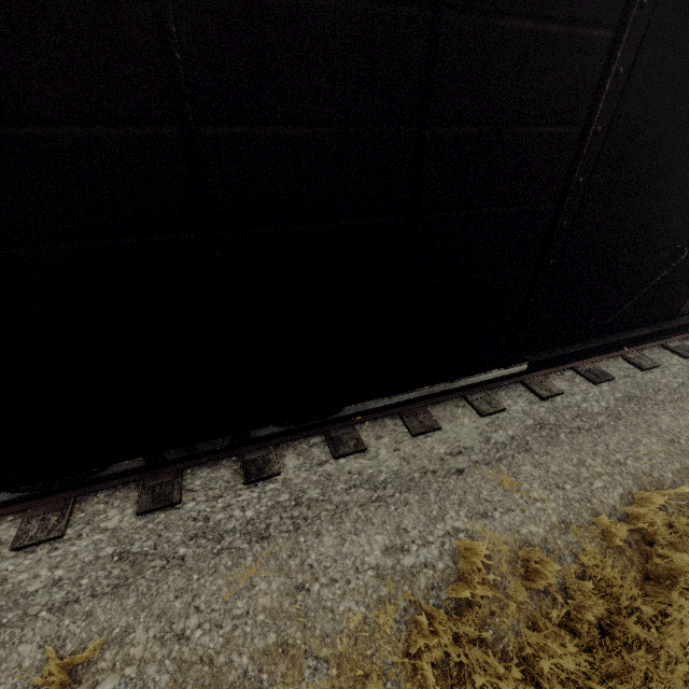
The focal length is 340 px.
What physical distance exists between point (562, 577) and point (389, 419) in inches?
90.4

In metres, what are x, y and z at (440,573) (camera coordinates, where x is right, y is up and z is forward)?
(0.91, -2.15, 3.24)

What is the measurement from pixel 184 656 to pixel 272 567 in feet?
2.81

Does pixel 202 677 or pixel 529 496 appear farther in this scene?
pixel 529 496

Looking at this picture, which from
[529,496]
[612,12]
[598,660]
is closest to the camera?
[612,12]

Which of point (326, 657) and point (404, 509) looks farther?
point (404, 509)

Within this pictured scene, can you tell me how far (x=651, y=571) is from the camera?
3.55m

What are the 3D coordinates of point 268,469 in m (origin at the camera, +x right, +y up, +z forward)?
(-0.85, -1.40, 3.85)

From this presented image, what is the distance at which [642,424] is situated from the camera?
4770 mm

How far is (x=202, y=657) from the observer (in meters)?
2.70

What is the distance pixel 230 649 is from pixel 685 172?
5.53 m

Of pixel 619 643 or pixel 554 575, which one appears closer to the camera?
pixel 619 643

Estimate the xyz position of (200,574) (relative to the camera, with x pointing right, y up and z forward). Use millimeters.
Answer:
(-1320, -2111, 3164)

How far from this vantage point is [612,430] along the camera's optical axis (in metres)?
4.68

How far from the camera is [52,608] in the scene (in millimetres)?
2924

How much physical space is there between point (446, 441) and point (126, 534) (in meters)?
3.56

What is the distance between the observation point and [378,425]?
14.7 ft

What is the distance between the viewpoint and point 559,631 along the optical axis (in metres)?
3.04

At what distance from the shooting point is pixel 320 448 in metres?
4.17

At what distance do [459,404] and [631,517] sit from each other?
214 centimetres

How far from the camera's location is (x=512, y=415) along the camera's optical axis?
4.68 meters

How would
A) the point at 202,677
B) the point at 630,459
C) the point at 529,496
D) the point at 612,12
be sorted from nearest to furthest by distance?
the point at 612,12, the point at 202,677, the point at 529,496, the point at 630,459

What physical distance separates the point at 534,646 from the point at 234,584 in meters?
2.69
